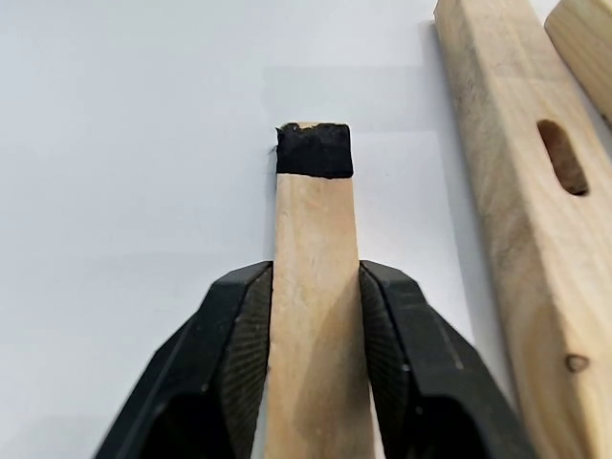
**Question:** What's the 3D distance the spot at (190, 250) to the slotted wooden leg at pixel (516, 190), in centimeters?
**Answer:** Approx. 11.6 cm.

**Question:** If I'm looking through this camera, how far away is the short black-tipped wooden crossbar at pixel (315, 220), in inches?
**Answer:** Approx. 3.9 in.

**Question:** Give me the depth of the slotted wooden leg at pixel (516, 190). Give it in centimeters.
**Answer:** Approx. 9.6 cm.

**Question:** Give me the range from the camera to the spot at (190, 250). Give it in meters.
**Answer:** Approx. 0.109 m.

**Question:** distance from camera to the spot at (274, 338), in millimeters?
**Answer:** Approx. 84 mm.

